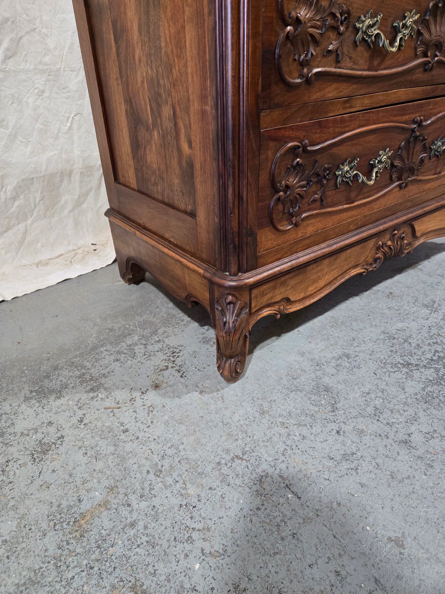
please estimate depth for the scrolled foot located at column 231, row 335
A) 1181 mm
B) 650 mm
A

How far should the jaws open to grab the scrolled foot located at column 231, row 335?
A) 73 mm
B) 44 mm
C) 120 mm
A

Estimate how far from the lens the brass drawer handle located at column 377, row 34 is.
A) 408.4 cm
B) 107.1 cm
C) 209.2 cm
B

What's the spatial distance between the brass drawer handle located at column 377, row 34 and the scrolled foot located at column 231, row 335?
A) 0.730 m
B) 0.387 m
A

